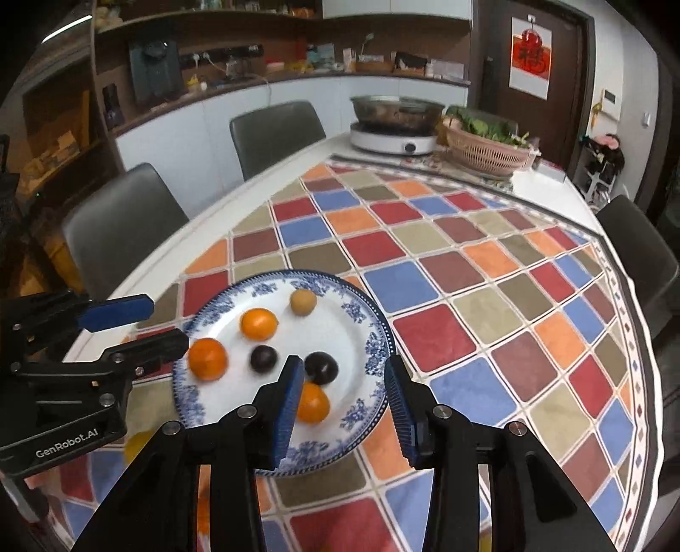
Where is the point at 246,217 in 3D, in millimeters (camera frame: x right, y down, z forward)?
(-169, -130, 420)

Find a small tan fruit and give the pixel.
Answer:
(303,302)

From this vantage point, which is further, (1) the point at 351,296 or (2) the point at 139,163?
(2) the point at 139,163

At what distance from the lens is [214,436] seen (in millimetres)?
66

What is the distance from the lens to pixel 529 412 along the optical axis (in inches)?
7.24

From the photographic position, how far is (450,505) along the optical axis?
1.45 inches

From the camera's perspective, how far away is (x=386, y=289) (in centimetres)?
29.6

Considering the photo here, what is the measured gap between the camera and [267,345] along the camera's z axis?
24.8cm

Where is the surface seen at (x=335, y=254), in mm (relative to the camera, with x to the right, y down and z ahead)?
(-11, -49, 340)

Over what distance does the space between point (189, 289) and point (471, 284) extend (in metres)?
0.364

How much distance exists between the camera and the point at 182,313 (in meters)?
0.281

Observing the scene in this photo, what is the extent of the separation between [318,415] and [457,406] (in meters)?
0.121

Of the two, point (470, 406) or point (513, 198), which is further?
point (513, 198)

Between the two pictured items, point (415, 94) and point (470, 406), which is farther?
point (415, 94)

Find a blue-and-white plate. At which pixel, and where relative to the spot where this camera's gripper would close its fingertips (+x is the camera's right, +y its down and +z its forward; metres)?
(374, 336), offset (0.027, 0.004, 0.112)

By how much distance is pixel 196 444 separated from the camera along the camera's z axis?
6.0 cm

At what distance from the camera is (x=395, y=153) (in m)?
0.604

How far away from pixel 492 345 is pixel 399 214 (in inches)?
10.10

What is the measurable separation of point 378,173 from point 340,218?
0.208m
